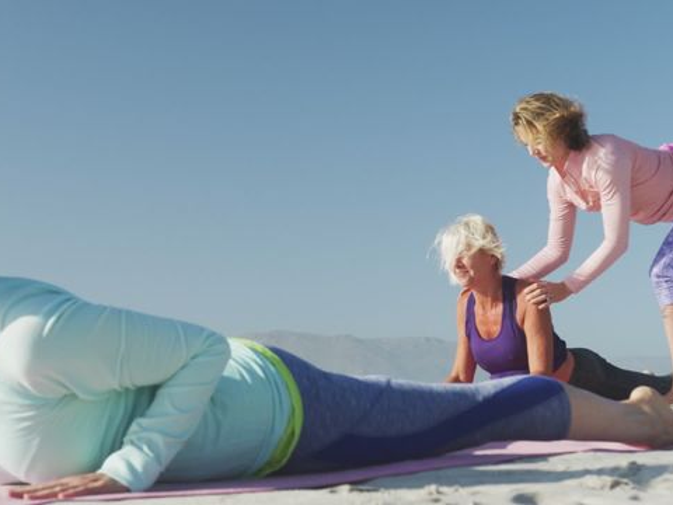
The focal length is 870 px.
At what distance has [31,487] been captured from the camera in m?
2.36

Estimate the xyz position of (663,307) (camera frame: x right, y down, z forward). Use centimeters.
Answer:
(213, 36, 570)

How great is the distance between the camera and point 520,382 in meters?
3.15

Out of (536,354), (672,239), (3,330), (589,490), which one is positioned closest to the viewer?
(3,330)

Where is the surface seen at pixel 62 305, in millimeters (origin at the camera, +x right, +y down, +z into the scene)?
(-704, 135, 2221)

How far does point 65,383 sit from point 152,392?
0.29 meters

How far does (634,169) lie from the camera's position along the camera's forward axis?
5.67 meters

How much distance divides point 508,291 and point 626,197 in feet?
3.57

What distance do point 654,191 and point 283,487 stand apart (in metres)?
3.99

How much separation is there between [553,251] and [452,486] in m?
3.63

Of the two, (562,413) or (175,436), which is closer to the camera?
(175,436)

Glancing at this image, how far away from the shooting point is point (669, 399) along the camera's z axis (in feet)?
18.9

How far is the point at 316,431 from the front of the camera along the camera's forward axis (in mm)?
2749

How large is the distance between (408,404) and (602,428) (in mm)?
857

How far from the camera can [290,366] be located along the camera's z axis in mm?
2758

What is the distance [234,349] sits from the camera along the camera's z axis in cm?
281

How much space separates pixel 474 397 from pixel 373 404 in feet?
1.42

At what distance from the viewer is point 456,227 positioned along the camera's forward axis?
496 cm

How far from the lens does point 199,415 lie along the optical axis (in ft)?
7.99

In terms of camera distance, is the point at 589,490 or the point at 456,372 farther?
the point at 456,372

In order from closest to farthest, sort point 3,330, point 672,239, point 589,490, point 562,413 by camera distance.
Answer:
point 3,330
point 589,490
point 562,413
point 672,239

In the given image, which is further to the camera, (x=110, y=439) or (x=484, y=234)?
(x=484, y=234)

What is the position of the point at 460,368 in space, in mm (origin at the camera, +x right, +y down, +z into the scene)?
(750, 700, 5267)
